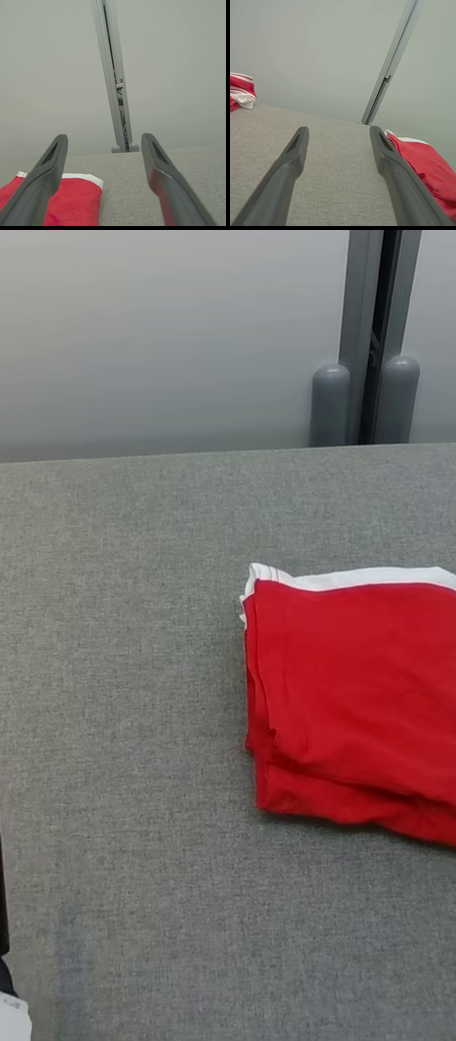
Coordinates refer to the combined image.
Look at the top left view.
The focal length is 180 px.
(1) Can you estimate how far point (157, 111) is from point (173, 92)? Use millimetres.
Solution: 86 millimetres
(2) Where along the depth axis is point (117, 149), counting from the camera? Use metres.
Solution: 0.725 metres
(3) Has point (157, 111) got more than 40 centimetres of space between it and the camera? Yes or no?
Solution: Yes
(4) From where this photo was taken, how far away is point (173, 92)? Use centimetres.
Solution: 63.1 centimetres
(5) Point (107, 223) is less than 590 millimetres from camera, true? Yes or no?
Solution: Yes
